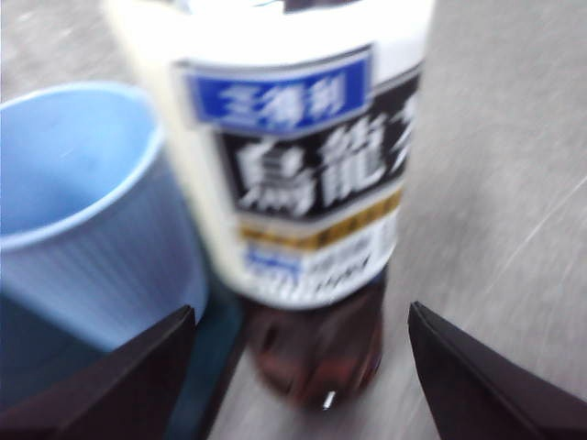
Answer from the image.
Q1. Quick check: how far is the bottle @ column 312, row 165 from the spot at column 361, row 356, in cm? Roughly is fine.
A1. 10 cm

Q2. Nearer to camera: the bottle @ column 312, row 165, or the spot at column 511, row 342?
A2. the bottle @ column 312, row 165

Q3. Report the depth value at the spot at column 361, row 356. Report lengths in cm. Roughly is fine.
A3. 15 cm

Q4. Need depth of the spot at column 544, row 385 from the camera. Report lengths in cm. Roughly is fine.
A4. 8 cm

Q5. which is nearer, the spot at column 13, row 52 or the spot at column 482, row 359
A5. the spot at column 482, row 359

